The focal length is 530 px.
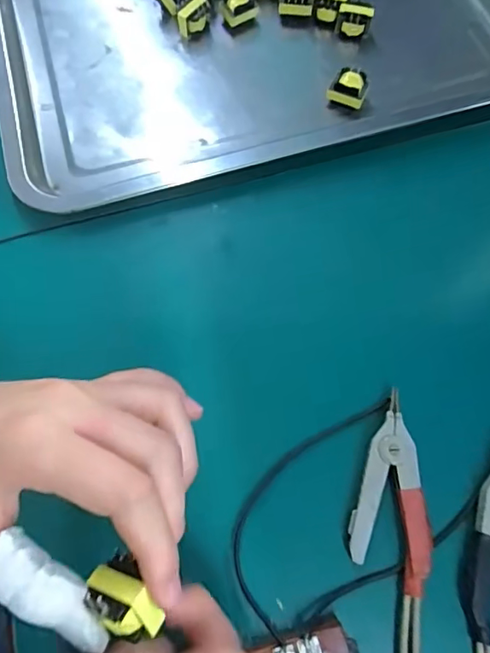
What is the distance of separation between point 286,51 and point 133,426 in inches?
12.16

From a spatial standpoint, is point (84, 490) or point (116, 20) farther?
point (116, 20)

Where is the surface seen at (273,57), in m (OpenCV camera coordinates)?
(0.021, -0.200, 0.377)

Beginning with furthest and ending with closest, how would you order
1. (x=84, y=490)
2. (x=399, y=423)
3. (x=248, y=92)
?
1. (x=248, y=92)
2. (x=399, y=423)
3. (x=84, y=490)

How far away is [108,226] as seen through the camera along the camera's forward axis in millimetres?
337

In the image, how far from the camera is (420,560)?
0.27 metres

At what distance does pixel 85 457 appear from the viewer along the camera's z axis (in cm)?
18.6

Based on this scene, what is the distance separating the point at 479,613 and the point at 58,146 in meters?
0.36

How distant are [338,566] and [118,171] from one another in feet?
0.88

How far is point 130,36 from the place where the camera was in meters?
0.39

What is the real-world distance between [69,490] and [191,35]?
1.133 ft

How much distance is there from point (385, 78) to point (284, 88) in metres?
0.07

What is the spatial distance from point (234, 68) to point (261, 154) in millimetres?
96

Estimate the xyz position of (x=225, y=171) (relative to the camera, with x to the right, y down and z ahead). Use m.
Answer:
(-0.012, -0.099, 0.328)

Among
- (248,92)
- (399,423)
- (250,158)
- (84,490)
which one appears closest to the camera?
(84,490)

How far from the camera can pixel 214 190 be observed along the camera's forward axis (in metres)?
0.34

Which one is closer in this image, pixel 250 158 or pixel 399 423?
pixel 399 423

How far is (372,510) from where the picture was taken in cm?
27.6

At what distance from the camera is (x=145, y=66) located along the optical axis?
1.234 ft

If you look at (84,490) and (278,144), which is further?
(278,144)

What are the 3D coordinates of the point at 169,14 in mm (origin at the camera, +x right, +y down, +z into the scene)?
(-59, -243, 389)

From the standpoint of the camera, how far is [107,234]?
1.116ft

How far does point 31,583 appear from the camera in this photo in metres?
0.19
